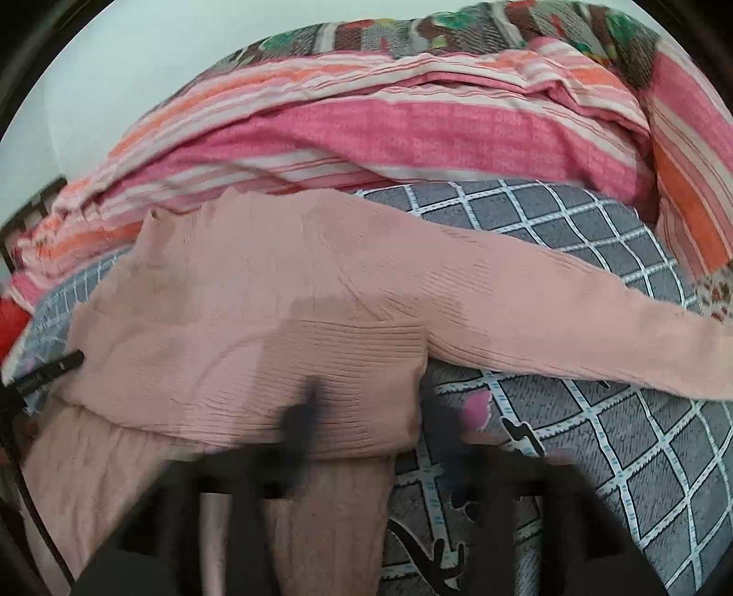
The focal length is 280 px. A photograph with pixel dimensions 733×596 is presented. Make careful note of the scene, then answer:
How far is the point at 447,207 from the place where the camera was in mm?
216

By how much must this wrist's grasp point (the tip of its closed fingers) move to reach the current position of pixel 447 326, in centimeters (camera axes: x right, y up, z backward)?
(3.9, 2.9, -1.8)

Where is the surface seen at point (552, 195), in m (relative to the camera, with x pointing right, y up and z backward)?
(0.163, 0.105, -0.202)

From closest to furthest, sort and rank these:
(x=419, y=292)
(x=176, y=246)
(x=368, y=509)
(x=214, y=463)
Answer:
(x=214, y=463) < (x=368, y=509) < (x=419, y=292) < (x=176, y=246)

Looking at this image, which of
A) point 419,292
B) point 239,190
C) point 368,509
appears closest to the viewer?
point 368,509

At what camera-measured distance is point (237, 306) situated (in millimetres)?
180

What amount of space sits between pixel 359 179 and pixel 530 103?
0.20 m

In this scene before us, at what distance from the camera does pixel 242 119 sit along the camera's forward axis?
0.23 m

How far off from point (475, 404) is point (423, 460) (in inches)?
1.47

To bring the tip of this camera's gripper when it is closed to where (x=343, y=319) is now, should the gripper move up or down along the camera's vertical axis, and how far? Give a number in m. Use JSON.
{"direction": "up", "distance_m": 0.032}

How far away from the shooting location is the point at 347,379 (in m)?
0.12

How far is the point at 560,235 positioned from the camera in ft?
0.59

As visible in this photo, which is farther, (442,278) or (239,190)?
(239,190)

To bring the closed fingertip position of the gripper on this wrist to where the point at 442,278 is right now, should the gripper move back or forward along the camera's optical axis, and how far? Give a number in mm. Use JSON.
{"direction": "forward", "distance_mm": 42}

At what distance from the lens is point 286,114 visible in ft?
0.74

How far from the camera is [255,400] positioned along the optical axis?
0.399 feet

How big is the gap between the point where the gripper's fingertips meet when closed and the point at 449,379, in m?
0.04

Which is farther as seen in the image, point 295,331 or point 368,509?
point 295,331

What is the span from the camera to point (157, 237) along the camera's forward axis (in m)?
0.24

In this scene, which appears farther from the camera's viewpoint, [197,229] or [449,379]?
[197,229]

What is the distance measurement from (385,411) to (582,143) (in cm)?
31.6

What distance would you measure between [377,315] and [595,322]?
0.14m

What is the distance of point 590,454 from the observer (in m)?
0.09

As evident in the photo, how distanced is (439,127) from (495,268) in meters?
0.15

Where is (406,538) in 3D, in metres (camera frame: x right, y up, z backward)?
(0.013, -0.085, -0.080)

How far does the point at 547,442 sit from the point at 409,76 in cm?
32.3

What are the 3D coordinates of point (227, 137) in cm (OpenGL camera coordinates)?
(-16.0, 19.3, -23.9)
